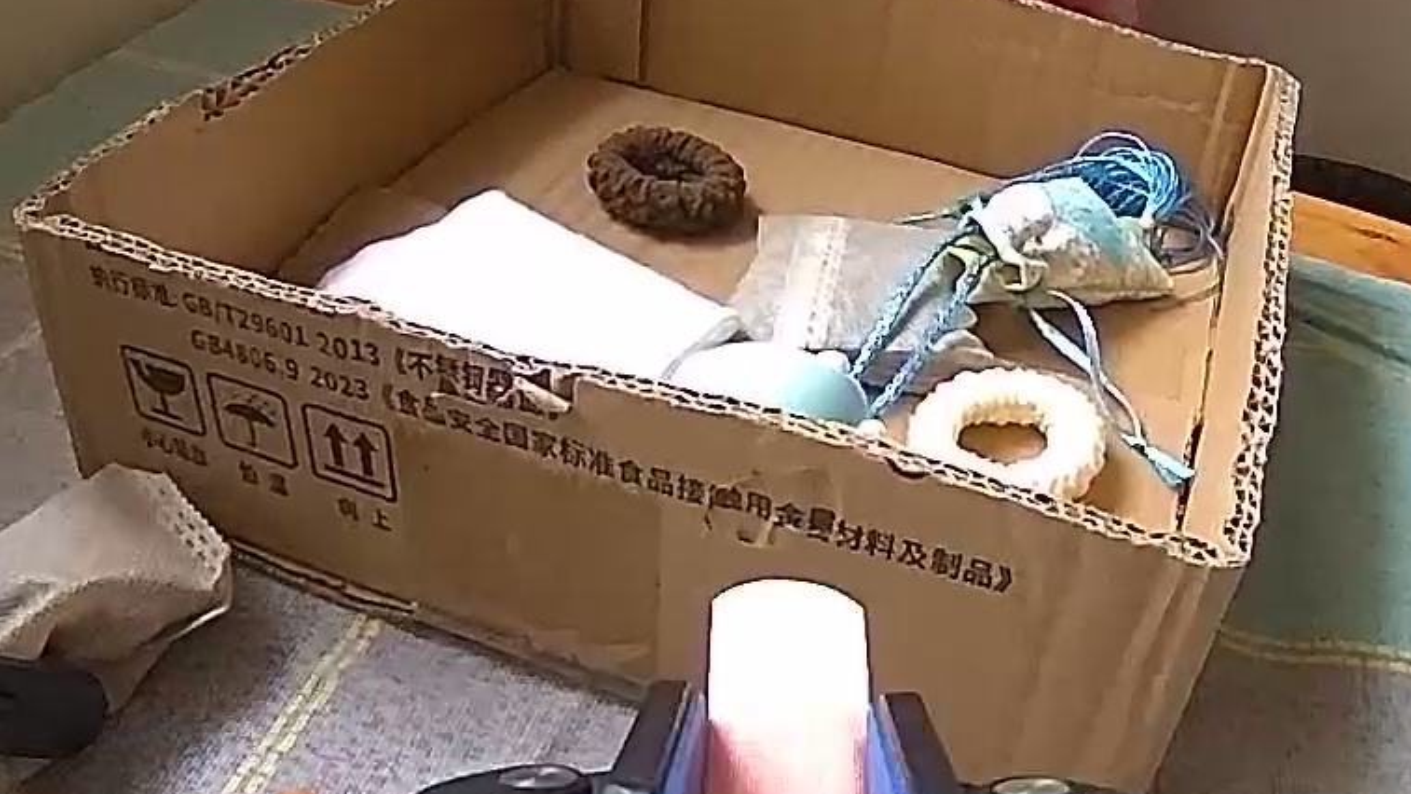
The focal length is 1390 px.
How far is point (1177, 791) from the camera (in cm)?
26.7
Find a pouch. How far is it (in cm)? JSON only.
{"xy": [90, 569], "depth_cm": 23.7}
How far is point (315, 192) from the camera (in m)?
0.358
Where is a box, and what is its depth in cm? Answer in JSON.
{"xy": [649, 560], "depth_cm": 24.6}
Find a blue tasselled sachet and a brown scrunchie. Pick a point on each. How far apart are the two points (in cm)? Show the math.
Blue tasselled sachet: pixel (1068, 233), depth: about 36.0 cm
Brown scrunchie: pixel (668, 181), depth: about 38.4 cm
Gap across the image: about 10.9 cm
Depth gap = 38.4 - 36.0 = 2.4 cm
Distance = sqrt(gap across the image^2 + depth gap^2) = sqrt(10.9^2 + 2.4^2) = 11.2 cm
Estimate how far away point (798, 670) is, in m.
0.142
